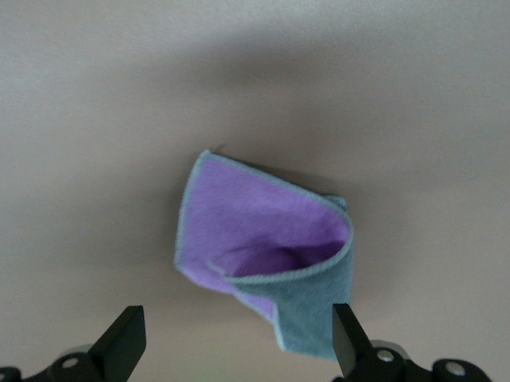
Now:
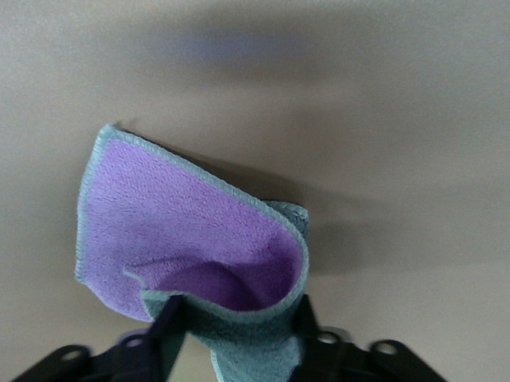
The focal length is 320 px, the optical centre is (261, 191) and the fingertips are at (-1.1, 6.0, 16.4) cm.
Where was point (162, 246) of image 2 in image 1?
[239, 236]
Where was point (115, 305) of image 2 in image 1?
[206, 282]
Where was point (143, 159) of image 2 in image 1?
[228, 172]
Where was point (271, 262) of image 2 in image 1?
[324, 237]
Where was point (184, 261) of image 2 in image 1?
[255, 247]
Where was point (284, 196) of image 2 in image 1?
[328, 191]
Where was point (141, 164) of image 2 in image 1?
[227, 176]
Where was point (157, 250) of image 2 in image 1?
[235, 240]
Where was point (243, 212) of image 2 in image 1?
[303, 203]
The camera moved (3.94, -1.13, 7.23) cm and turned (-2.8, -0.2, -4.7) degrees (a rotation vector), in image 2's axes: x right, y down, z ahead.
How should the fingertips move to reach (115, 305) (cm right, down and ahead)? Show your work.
In image 1: (206, 282)
Lens distortion: small
Corrected for the turn = (206, 282) rotated by (2.8, 0.2, 4.7) degrees = (201, 261)
Shift in x = 201 − 115 = 86 px
Pixels from centre = 201 − 261 = -60 px
Depth = (focal length × move right − pixels from centre × move ahead) ÷ shift = (320 × 3.94 − (-60) × 7.23) ÷ 86 = (1260.8 − (-433.8)) ÷ 86 = 1694.6 ÷ 86 = 19.7 cm
Right of the camera = (x − centre x) × depth ÷ focal length = (115 − 261) × 19.7 ÷ 320 = -9.0 cm
Down from the camera = (y − centre y) × depth ÷ focal length = (305 − 191) × 19.7 ÷ 320 = 7.0 cm
From the fingertips = (right, down, depth) − fingertips = (-9.0, 7.0, 19.7) − (-1.1, 6.0, 16.4) = (-7.9, 1.0, 3.3) cm
Is that point where the fingertips would close? no
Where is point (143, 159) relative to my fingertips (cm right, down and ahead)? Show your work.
In image 1: (228, 172)
Lens distortion: small
Corrected for the turn = (228, 172) rotated by (2.8, 0.2, 4.7) degrees = (231, 154)
Shift in x = 231 − 143 = 88 px
Pixels from centre = 231 − 261 = -30 px
Depth = (focal length × move right − pixels from centre × move ahead) ÷ shift = (320 × 3.94 − (-30) × 7.23) ÷ 88 = (1260.8 − (-216.9)) ÷ 88 = 1477.7 ÷ 88 = 16.8 cm
Right of the camera = (x − centre x) × depth ÷ focal length = (143 − 261) × 16.8 ÷ 320 = -6.2 cm
Down from the camera = (y − centre y) × depth ÷ focal length = (159 − 191) × 16.8 ÷ 320 = -1.7 cm
From the fingertips = (right, down, depth) − fingertips = (-6.2, -1.7, 16.8) − (-1.1, 6.0, 16.4) = (-5.1, -7.7, 0.4) cm
Is that point where the fingertips would close? no
